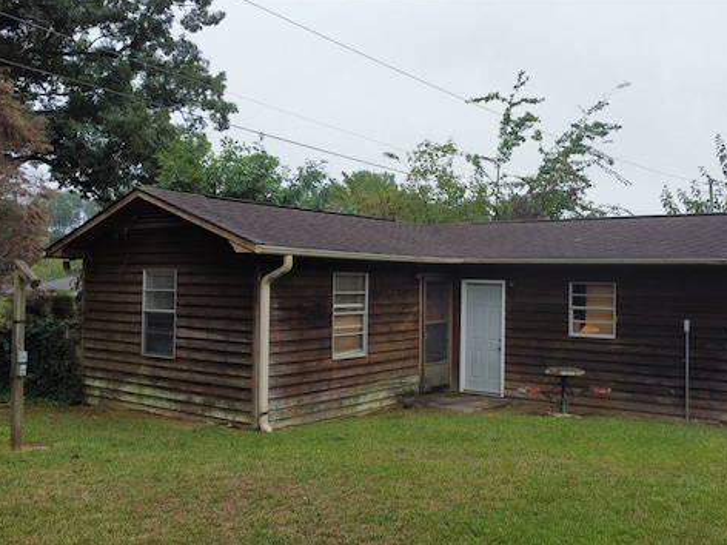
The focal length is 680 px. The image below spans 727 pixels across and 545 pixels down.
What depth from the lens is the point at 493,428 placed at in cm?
903

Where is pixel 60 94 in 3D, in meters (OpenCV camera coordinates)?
(-9.50, -5.61, 22.20)

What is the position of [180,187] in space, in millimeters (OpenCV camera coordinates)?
(-5208, -2454, 19958)

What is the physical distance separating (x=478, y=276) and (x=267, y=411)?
4.94m

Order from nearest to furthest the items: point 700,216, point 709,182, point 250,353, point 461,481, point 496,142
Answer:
point 461,481
point 250,353
point 700,216
point 709,182
point 496,142

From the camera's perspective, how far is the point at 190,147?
2131 cm

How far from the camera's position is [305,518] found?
526cm

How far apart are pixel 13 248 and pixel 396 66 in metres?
11.6

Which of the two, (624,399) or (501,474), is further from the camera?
(624,399)

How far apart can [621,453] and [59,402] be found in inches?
355

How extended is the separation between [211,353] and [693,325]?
7177 mm

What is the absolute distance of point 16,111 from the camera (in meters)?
15.5

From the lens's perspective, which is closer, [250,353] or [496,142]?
[250,353]

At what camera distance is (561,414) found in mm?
10458

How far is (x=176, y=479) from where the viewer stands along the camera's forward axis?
6.41 m

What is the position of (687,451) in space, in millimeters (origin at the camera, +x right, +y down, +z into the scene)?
(3726, 2065, 7574)

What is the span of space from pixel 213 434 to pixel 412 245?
5059 mm

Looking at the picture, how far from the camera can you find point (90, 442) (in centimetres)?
824

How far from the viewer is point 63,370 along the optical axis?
1191 cm

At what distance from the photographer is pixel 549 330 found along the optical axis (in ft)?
37.6

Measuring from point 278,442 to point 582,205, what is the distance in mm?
23836

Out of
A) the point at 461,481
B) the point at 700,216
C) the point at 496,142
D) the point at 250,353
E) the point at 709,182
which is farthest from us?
the point at 496,142
